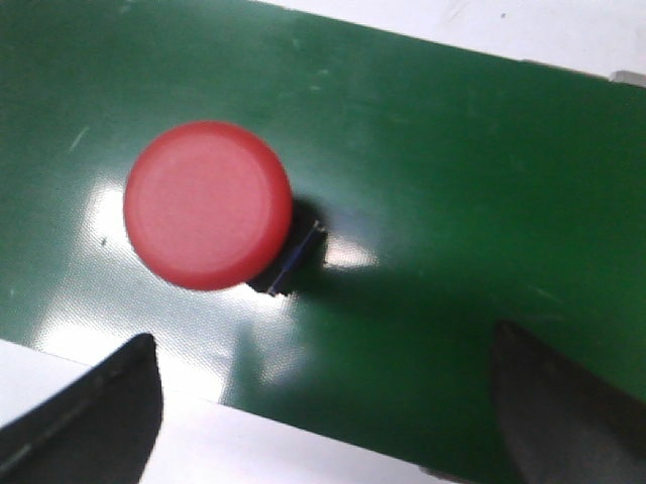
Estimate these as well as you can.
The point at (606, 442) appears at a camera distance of 7.2 centimetres.
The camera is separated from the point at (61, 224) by 18.9 centimetres.
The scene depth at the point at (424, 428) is 17.3 centimetres.
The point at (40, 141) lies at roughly 19.2 centimetres from the camera.
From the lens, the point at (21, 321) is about 18.5 centimetres away.
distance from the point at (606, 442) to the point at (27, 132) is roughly 20.7 centimetres
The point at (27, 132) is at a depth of 19.3 centimetres.
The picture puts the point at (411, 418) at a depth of 17.4 centimetres.
